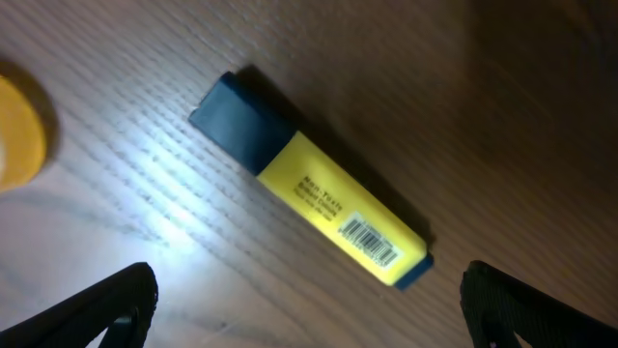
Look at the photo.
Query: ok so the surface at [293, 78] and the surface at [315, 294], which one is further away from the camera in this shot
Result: surface at [315, 294]
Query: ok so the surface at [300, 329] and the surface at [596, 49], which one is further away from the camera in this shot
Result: surface at [300, 329]
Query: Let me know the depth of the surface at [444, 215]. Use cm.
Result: 14.2
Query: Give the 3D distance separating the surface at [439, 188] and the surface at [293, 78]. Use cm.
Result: 7.9
